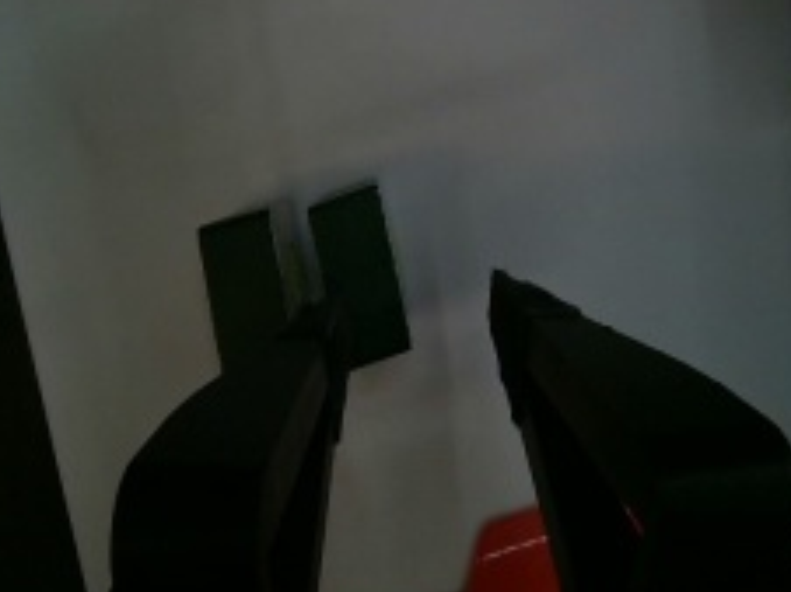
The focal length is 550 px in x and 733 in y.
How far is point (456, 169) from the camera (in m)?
0.19
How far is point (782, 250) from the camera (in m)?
0.20
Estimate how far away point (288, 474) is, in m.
0.09
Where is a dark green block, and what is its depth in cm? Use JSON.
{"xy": [355, 257], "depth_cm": 17.1}
